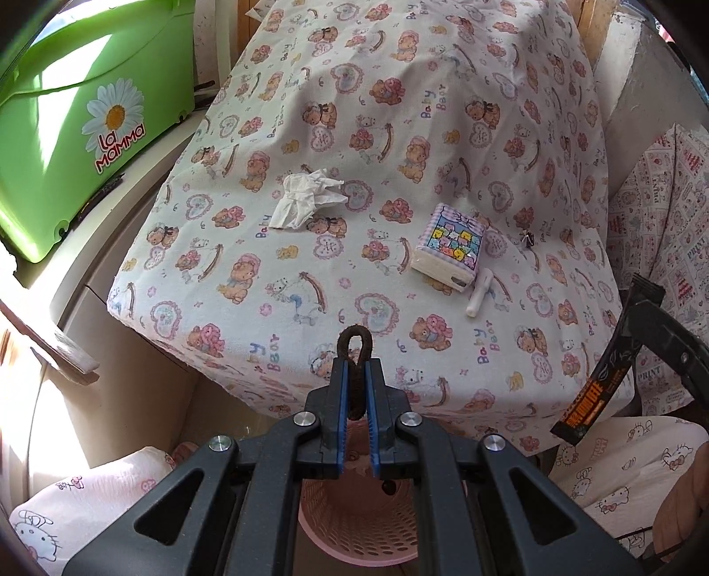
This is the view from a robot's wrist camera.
Tell me the distance from the camera to the surface at <176, 351>. Answer in a sentence.
The surface at <176, 351> is at a depth of 212mm.

Given the desk cloth at <398, 110> and the surface at <178, 377>, return the one closer to the camera. Answer in a sentence.
Comparing the desk cloth at <398, 110> and the surface at <178, 377>, the smaller distance from the camera belongs to the desk cloth at <398, 110>.

From the camera, how far is the pink basket at <354, 518>? Answer in a sentence.
From where the picture was taken, the pink basket at <354, 518> is about 401mm away.

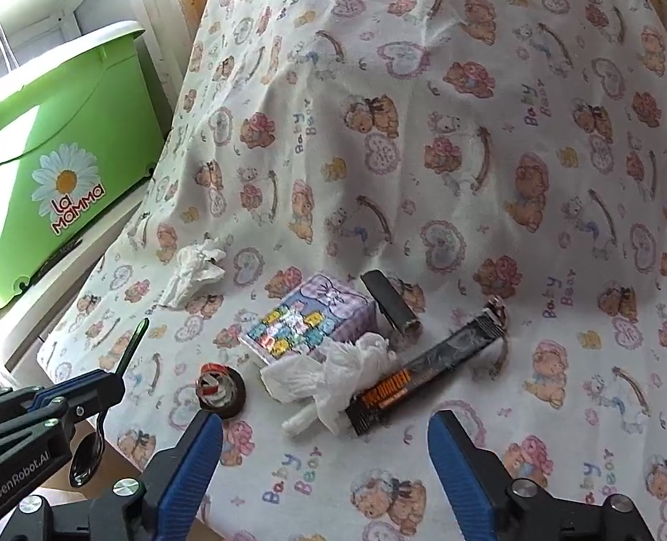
Tell me the distance from the camera to the dark tube at <391, 302>. Answer in a sentence.
The dark tube at <391, 302> is at a depth of 213mm.

Given the surface at <209, 445> and the crumpled white tissue at <332, 375>, return the one closer to the camera. Answer in a sentence.
Comparing the surface at <209, 445> and the crumpled white tissue at <332, 375>, the smaller distance from the camera belongs to the surface at <209, 445>.

From the camera, how far is the dark snack wrapper at <420, 378>? Answer in a sentence.
From where the picture was taken, the dark snack wrapper at <420, 378> is about 185mm away.

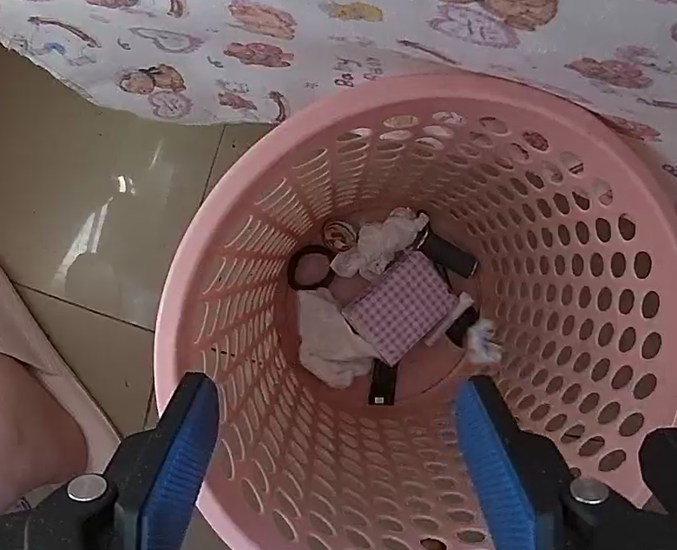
Tell me the distance from the camera to the surface at <555, 303>. Answer in a sentence.
The surface at <555, 303> is at a depth of 326mm.

Given the white crumpled tissue at <330, 347> and the pink perforated basket at <622, 347>, return the one closer to the camera. Answer in a sentence.
Comparing the white crumpled tissue at <330, 347> and the pink perforated basket at <622, 347>, the smaller distance from the camera belongs to the pink perforated basket.

From the camera, how far is the pink checked packet at <397, 315>? Answer in a sentence.
From where the picture was taken, the pink checked packet at <397, 315> is about 387mm away.

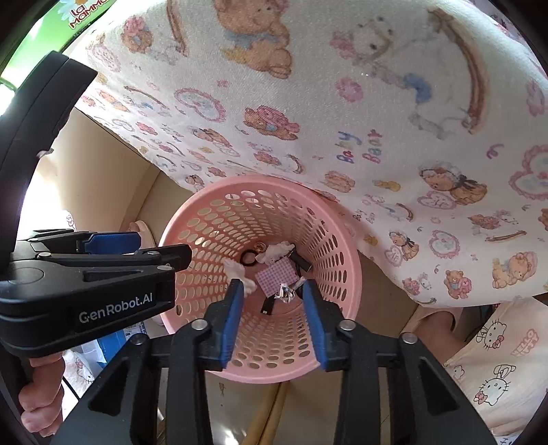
Tell me the distance from the camera to the pink checked packet at <276, 275>. Answer in a sentence.
The pink checked packet at <276, 275> is at a depth of 398mm.

Given the surface at <219, 278> and the surface at <129, 242>, return the one closer to the camera. Answer in a sentence.
Comparing the surface at <219, 278> and the surface at <129, 242>, the smaller distance from the camera belongs to the surface at <129, 242>.

From the camera, how far is the pink perforated basket at <338, 260>? Answer in a sentence.
From where the picture was taken, the pink perforated basket at <338, 260> is about 246mm away.

